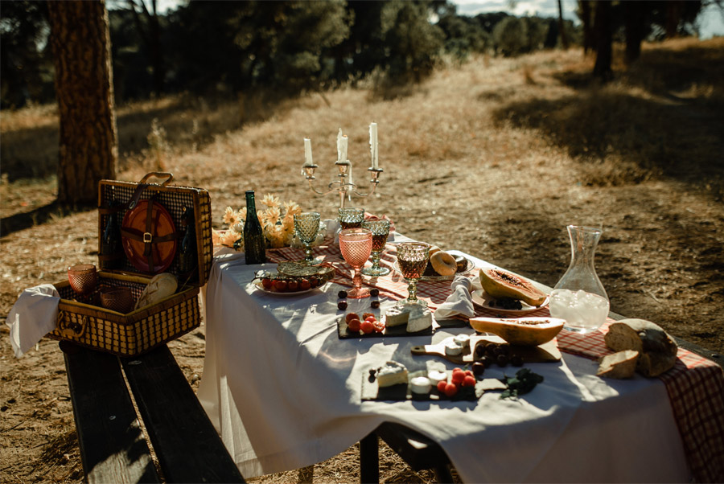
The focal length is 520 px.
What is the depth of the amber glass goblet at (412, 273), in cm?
196.0
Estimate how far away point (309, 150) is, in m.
2.627
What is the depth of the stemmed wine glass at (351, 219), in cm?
246.5
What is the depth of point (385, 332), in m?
1.760
